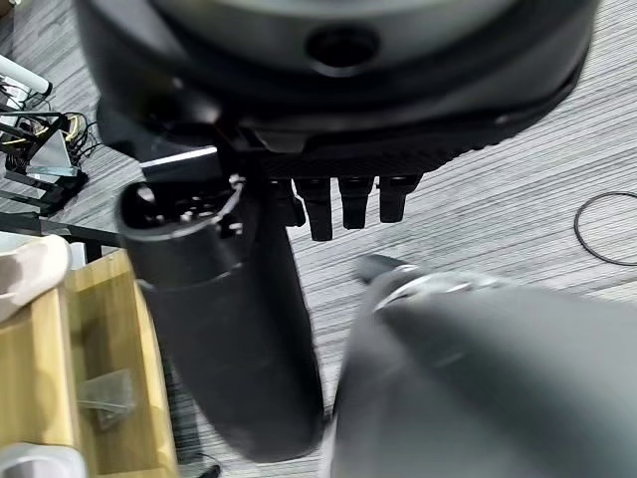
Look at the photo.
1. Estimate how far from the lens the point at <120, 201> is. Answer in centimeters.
6.1 centimeters.
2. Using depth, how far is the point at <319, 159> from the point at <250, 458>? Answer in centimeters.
9.2 centimeters.
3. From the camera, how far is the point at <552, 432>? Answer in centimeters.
6.8 centimeters.
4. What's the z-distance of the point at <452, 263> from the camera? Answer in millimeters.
559 millimeters.
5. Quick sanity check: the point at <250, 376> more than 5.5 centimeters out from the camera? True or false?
True.
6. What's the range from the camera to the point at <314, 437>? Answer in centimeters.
9.6 centimeters.
